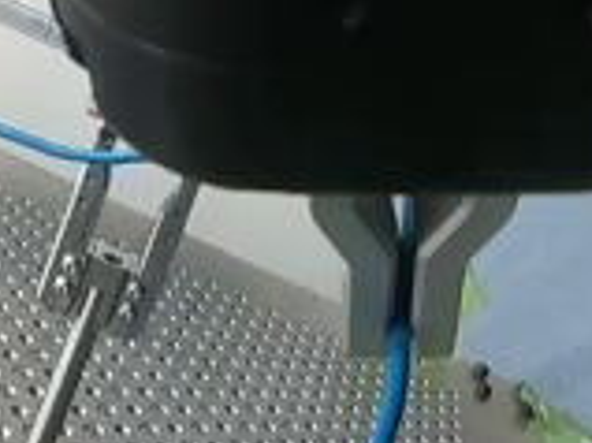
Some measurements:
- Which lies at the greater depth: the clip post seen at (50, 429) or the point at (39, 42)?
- the point at (39, 42)
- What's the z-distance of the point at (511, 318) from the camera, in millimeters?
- about 958 mm
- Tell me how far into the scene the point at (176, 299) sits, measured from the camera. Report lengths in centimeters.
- about 63.4 cm
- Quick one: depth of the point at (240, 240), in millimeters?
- about 1044 mm
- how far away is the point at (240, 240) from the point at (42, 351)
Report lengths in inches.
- about 20.9 in
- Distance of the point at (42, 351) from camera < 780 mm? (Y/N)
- Y
